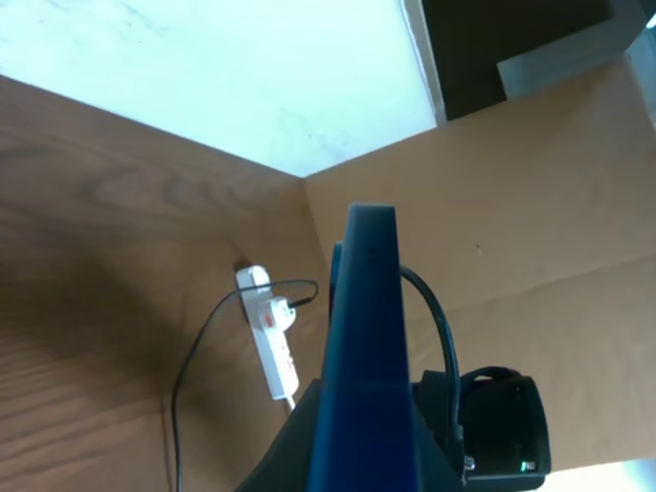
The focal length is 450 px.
I'd like the distance from the camera to the socket @ column 272, row 335.
Answer: 27.1 inches
As seen in the photo, which lies farther from the camera: the brown board @ column 537, row 246 or the point at column 253, row 414?
Answer: The brown board @ column 537, row 246
Can you tell if the point at column 60, row 122 is closer to the camera than the point at column 340, row 331? True or false?
Answer: False
Is the phone @ column 365, row 340 nearer the camera than the point at column 472, row 217, or is it the reverse?
Answer: The phone @ column 365, row 340
I'd like the distance from the camera to the point at column 451, row 149.
Answer: 38.6 inches
Which one is less deep in the scene, the point at column 347, row 115 or the point at column 413, row 316?
Answer: The point at column 347, row 115
